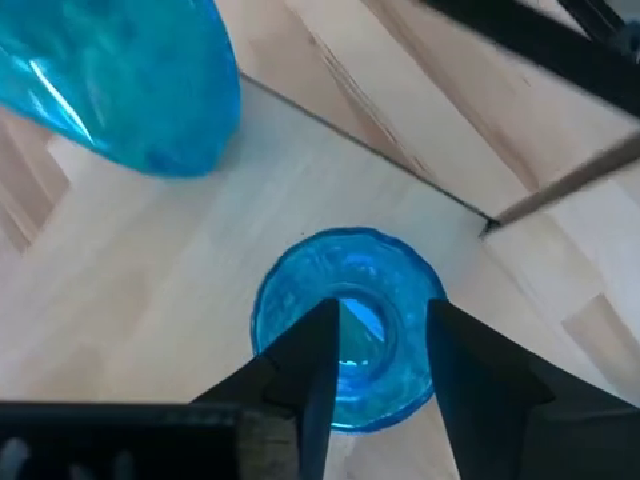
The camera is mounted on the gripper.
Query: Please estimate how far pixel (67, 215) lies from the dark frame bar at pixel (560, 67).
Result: Approx. 0.240 meters.
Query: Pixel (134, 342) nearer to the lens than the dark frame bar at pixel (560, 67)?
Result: No.
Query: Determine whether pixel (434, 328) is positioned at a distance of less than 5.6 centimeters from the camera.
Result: No.
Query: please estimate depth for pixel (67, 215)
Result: Approx. 0.238 meters.
